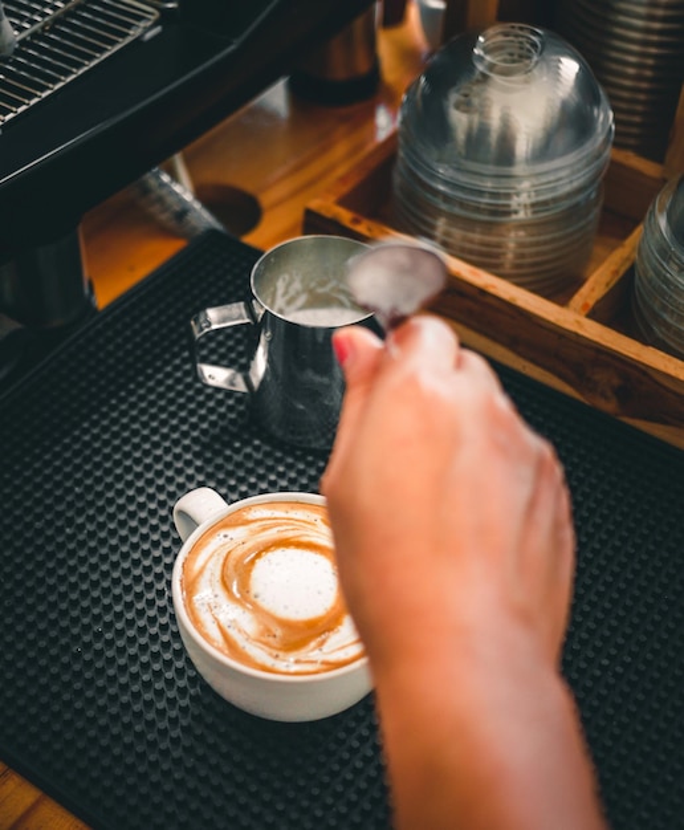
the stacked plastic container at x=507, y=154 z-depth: 79.2 cm
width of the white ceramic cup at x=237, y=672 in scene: 9.8 cm
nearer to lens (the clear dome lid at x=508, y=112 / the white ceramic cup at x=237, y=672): The white ceramic cup
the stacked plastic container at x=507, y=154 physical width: 11.0 cm
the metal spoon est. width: 3.4 cm
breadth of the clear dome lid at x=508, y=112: 10.6 cm
